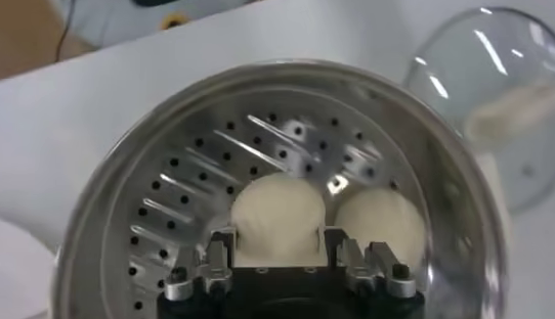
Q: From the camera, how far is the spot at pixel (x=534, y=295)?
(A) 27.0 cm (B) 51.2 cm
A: B
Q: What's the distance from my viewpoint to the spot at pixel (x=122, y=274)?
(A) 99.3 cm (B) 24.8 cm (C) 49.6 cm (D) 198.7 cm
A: B
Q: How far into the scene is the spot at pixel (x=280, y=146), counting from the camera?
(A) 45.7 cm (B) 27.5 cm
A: B
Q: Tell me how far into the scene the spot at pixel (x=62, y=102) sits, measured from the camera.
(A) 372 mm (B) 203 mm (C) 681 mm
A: A
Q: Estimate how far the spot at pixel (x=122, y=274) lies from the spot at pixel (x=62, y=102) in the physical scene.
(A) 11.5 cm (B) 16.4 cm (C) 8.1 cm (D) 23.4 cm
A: D
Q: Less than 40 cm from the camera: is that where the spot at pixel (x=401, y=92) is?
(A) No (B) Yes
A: B
